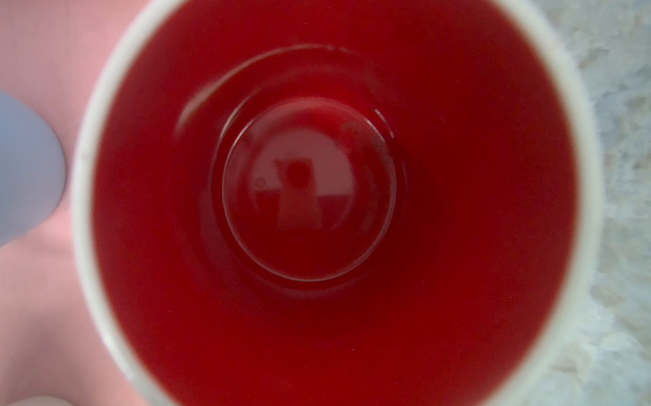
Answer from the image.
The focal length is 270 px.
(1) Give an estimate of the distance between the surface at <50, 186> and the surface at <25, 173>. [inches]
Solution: Approximately 0.6 in.
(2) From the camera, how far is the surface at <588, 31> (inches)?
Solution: Approximately 5.3 in.
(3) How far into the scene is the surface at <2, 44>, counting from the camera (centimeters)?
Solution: Approximately 10.4 cm.
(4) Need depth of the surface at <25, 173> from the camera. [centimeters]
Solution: Approximately 9.0 cm.
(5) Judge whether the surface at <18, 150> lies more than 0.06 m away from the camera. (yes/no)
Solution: Yes.
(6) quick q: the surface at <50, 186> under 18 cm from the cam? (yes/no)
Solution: Yes.
